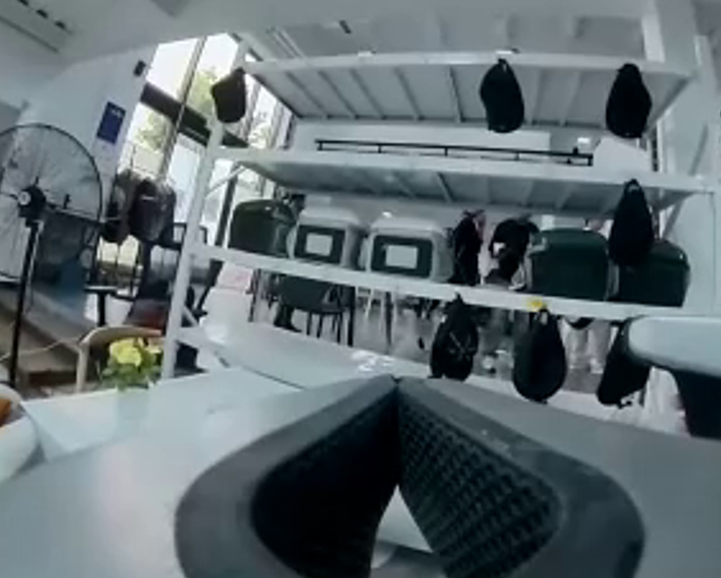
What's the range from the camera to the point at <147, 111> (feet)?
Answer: The camera is 15.0 feet from the point at <147, 111>.
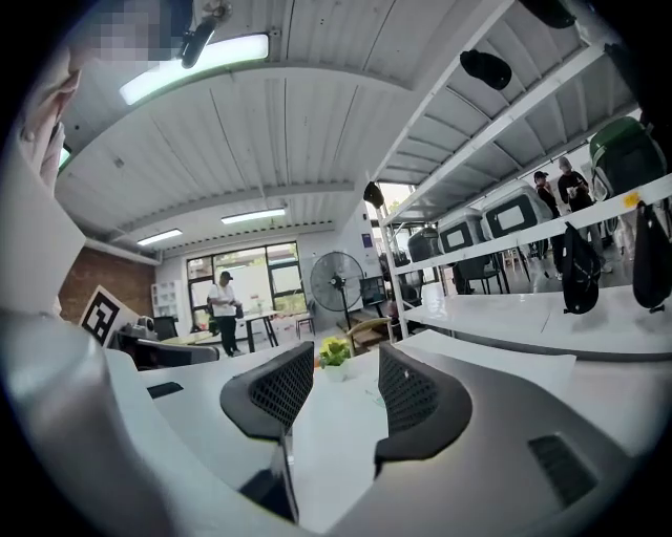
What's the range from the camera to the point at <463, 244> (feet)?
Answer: The camera is 2.6 feet from the point at <463, 244>.
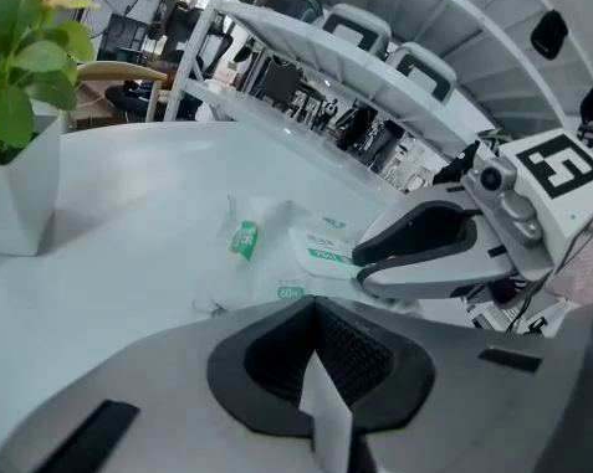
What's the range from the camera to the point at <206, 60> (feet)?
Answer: The camera is 11.4 feet from the point at <206, 60>.
